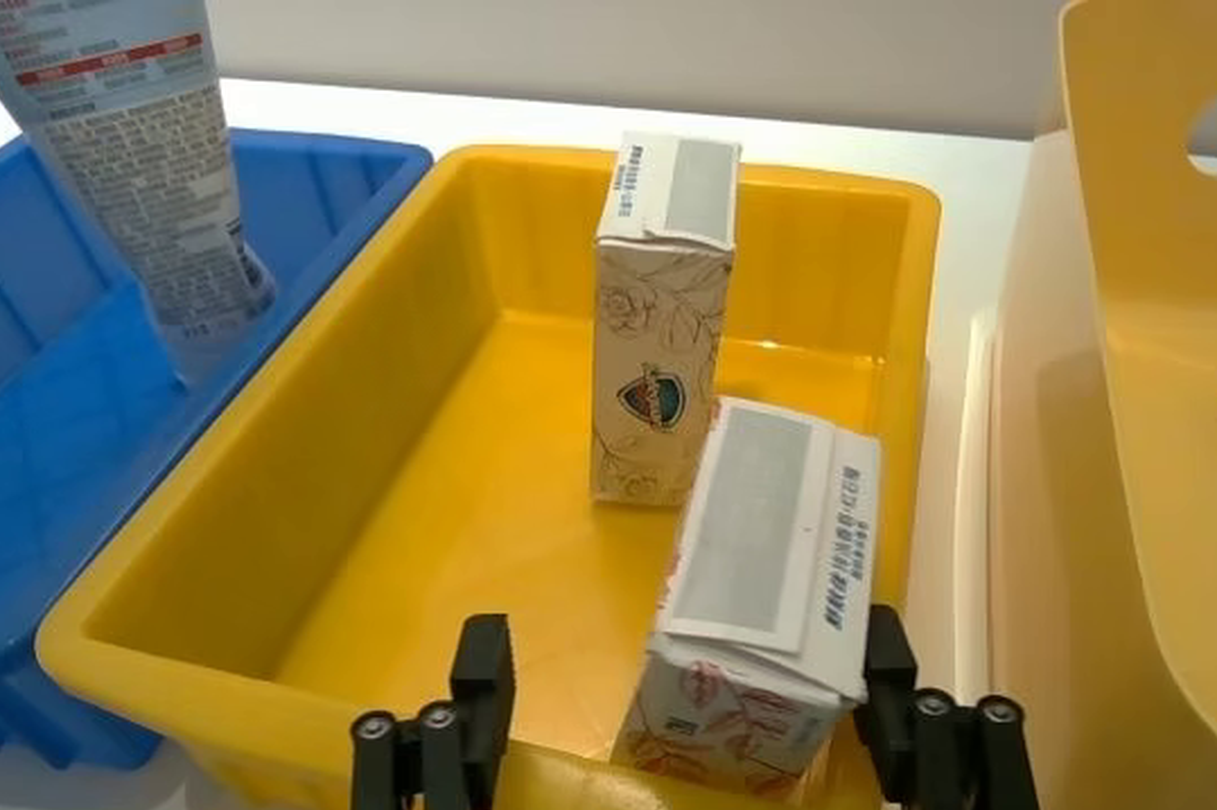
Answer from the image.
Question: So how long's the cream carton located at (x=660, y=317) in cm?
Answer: 10.4 cm

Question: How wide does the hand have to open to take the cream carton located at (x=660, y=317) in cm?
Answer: 3.1 cm

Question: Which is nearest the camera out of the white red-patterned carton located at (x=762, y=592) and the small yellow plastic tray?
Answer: the white red-patterned carton

